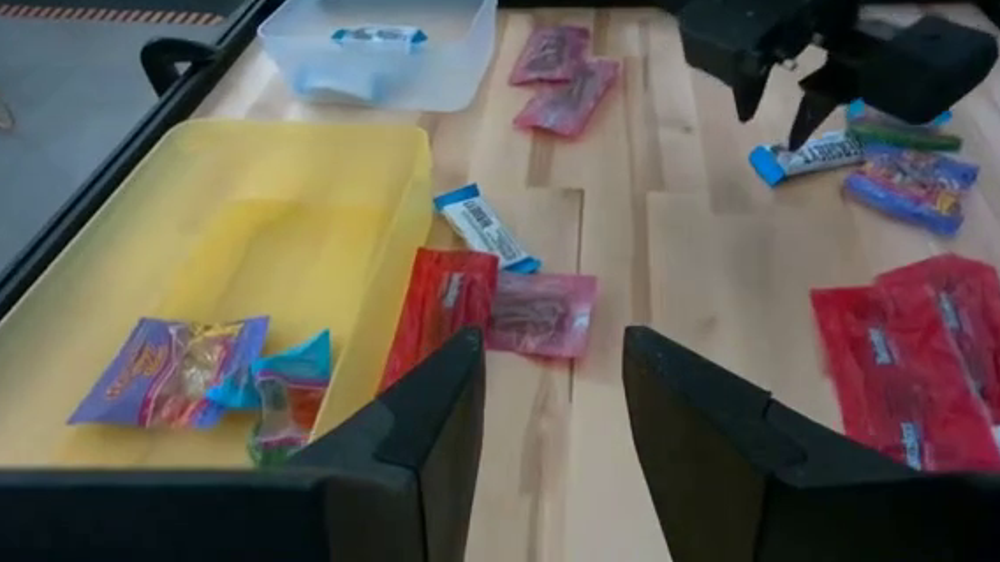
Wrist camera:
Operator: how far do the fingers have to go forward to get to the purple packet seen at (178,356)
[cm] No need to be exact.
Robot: 18 cm forward.
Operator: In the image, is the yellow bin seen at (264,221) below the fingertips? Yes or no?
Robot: No.
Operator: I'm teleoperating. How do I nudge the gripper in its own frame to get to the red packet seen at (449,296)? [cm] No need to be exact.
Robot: In the end effector's own frame, reaching the red packet seen at (449,296) takes a move of 4 cm to the left, 9 cm down and 21 cm forward.
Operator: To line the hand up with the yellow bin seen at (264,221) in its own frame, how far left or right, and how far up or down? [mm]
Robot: To center the yellow bin seen at (264,221) on the tool axis, the gripper moves 184 mm to the left and 65 mm down.
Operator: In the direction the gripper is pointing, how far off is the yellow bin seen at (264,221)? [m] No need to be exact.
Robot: 0.30 m in the pointing direction.
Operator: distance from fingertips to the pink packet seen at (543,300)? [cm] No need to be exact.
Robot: Distance is 23 cm.
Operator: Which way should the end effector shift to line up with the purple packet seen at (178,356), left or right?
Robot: For the purple packet seen at (178,356), it's left.
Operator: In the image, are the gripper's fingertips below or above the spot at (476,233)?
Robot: The gripper's fingertips appear below the spot at (476,233) in the image.
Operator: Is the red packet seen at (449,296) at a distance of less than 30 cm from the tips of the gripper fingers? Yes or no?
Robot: Yes
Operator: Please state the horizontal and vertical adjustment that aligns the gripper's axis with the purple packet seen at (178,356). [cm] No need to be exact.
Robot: Move 20 cm to the left and 11 cm down.
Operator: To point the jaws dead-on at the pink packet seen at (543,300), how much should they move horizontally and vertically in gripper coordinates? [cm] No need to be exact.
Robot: To line the gripper up with the pink packet seen at (543,300) in its own frame, it should move 1 cm to the right and 9 cm down.
